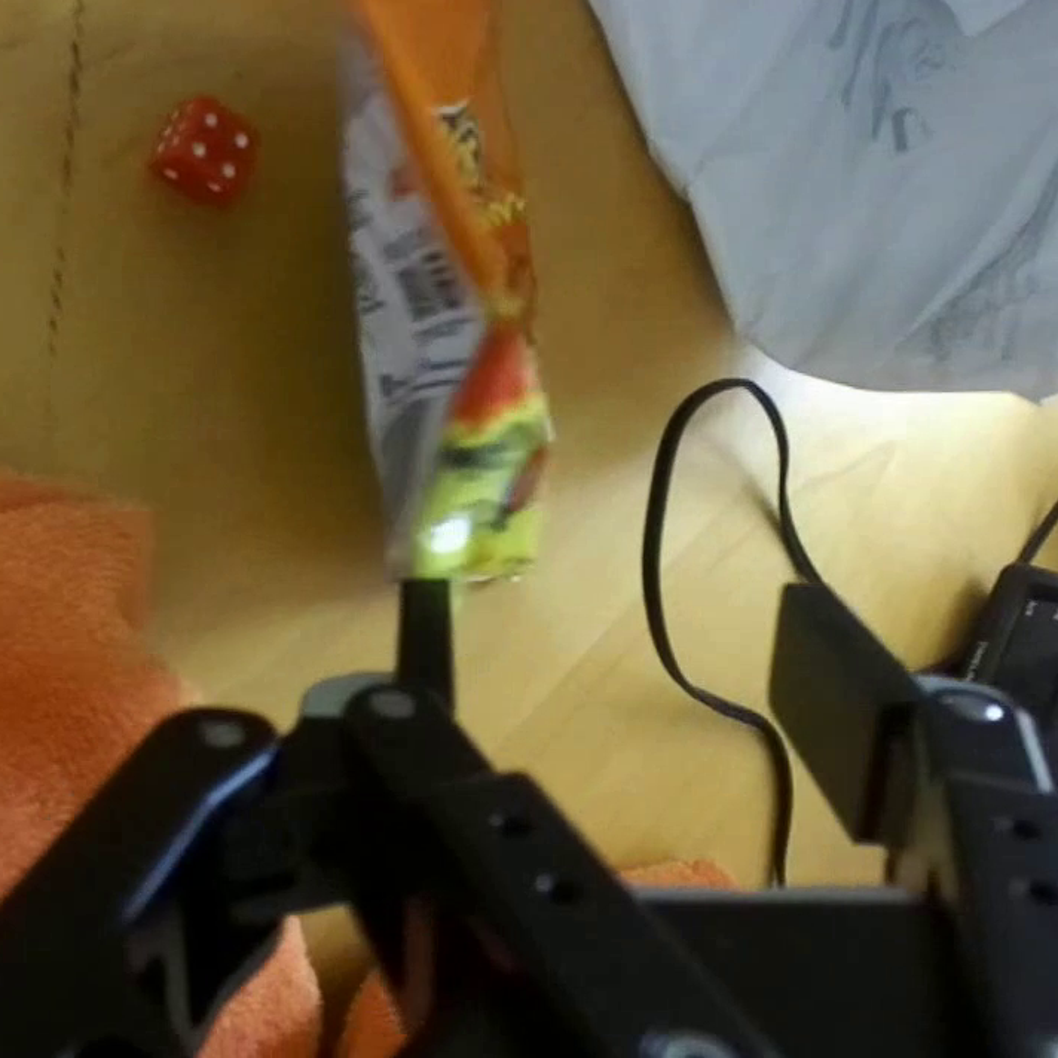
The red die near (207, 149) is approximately 1.9 cm in width.
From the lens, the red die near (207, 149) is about 21.8 cm away.
